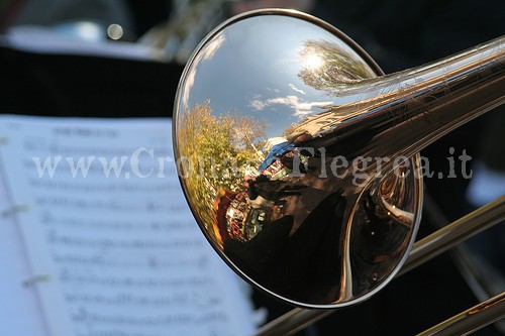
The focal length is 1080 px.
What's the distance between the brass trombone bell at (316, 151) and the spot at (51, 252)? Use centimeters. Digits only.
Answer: 30.4
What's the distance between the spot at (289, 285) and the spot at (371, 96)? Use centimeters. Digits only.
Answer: 14.2
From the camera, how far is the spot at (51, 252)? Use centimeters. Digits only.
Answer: 91.4
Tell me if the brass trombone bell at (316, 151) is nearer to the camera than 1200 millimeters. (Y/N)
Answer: Y
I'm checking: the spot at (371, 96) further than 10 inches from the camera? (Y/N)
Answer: Y
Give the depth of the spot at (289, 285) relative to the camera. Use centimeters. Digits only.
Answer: 74.4
